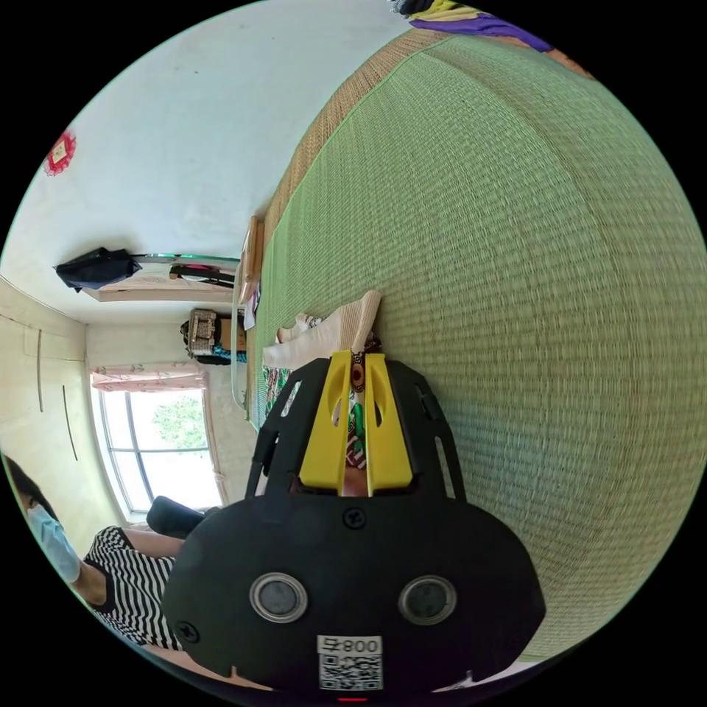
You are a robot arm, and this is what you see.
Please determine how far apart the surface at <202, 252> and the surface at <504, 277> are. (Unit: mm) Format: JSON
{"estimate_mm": 1591}
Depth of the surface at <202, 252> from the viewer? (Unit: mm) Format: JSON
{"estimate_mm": 1037}
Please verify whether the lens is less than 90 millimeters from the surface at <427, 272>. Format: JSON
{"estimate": false}
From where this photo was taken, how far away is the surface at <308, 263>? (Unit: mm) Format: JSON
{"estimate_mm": 352}
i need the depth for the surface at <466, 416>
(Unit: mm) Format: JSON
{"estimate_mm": 122}
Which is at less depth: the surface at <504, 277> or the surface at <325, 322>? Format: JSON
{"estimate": "surface at <504, 277>"}
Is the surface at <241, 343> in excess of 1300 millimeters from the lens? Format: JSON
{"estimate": true}
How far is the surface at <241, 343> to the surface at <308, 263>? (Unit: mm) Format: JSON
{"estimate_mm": 2540}
